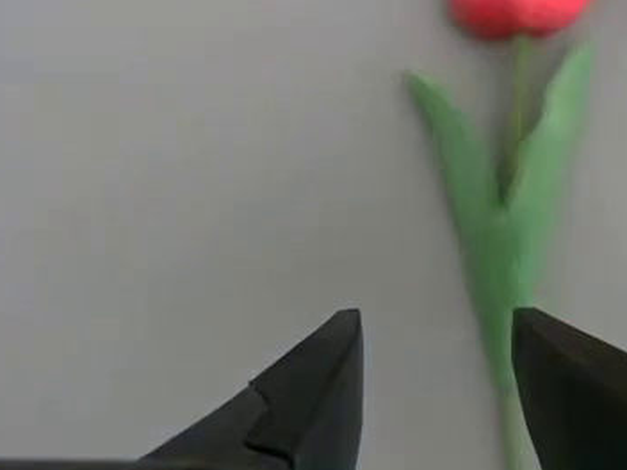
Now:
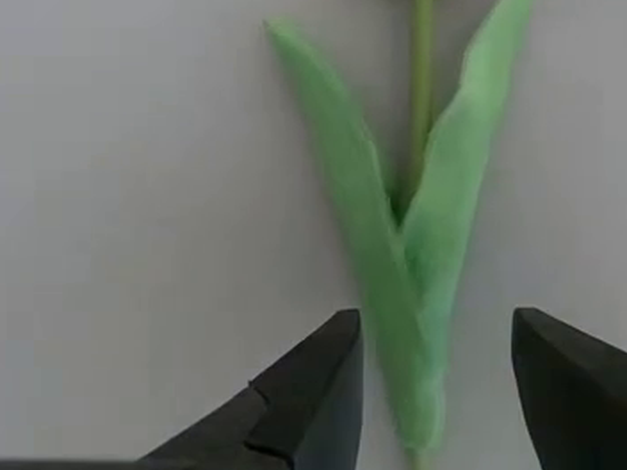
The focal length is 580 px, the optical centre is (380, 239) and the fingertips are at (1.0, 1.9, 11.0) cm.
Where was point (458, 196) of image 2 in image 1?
[544, 194]
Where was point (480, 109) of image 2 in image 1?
[557, 133]
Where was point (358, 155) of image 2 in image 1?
[474, 160]
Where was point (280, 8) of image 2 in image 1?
[409, 61]
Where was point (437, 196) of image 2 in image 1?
[530, 193]
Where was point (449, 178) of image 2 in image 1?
[538, 180]
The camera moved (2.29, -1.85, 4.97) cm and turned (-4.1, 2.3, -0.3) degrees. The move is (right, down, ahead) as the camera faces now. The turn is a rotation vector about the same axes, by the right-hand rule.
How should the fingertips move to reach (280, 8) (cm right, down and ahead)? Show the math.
Match in image 1: (409, 61)
Lens distortion: small
Corrected for the turn = (409, 61) rotated by (4.1, -2.3, 0.3) degrees = (387, 15)
Shift in x = 387 - 280 = 107 px
Pixels from centre = 387 - 380 = 7 px
Depth = (focal length * move right - pixels from centre * move ahead) / shift = (580 * 2.29 - 7 * 4.97) / 107 = (1328.2 - 34.79) / 107 = 1293.41 / 107 = 12.1 cm
Right of the camera = (x - centre x) * depth / focal length = (280 - 380) * 12.1 / 580 = -2.1 cm
Down from the camera = (y - centre y) * depth / focal length = (8 - 239) * 12.1 / 580 = -4.8 cm
Offset = (right, down, depth) - fingertips = (-2.1, -4.8, 12.1) - (1.0, 1.9, 11.0) = (-3.1, -6.7, 1.1) cm
If I closed now, would that point be between the fingertips? no
